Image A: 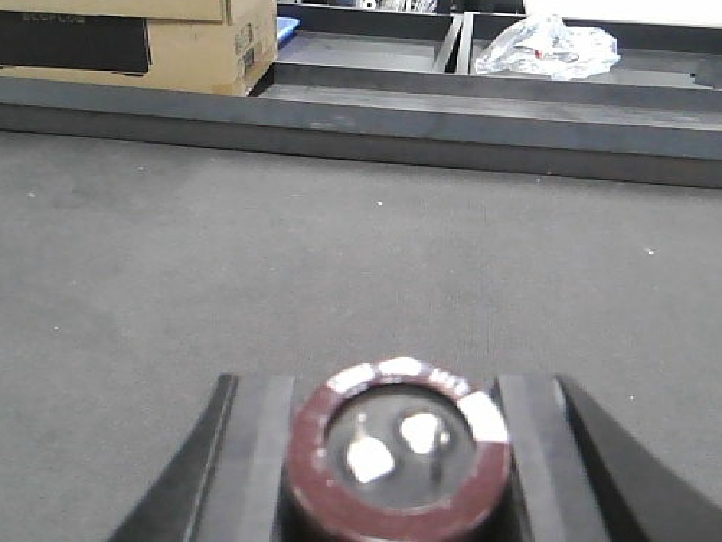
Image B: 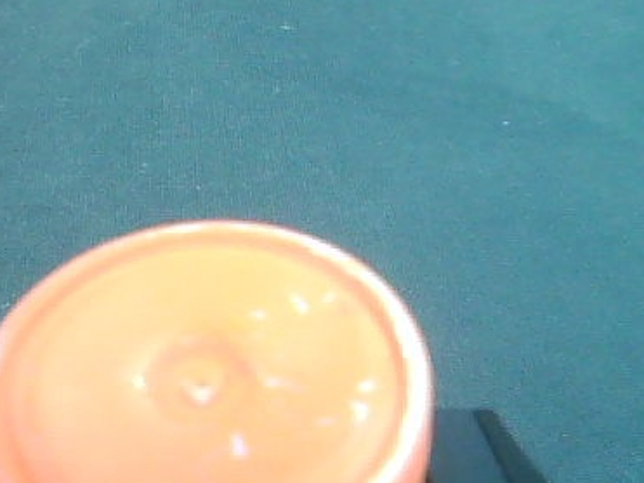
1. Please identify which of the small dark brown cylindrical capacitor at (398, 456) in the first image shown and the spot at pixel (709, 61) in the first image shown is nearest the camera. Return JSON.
{"estimate": "small dark brown cylindrical capacitor at (398, 456) in the first image shown"}
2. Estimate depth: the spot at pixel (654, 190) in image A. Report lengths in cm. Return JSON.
{"estimate_cm": 86.0}
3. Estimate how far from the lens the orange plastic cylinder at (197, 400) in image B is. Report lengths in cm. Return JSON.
{"estimate_cm": 8.6}
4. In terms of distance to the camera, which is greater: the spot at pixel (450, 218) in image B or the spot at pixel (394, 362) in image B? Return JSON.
{"estimate": "spot at pixel (450, 218) in image B"}
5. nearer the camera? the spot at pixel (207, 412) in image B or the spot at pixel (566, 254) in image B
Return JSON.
{"estimate": "spot at pixel (207, 412) in image B"}
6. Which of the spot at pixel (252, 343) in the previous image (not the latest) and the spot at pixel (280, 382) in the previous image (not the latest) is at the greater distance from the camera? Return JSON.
{"estimate": "spot at pixel (252, 343) in the previous image (not the latest)"}
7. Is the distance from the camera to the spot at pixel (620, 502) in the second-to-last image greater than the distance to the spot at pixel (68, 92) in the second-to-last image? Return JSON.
{"estimate": false}
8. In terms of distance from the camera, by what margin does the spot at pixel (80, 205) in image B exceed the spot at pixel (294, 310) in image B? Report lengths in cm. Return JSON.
{"estimate_cm": 40.1}
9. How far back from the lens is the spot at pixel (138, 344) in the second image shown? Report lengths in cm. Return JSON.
{"estimate_cm": 9.1}
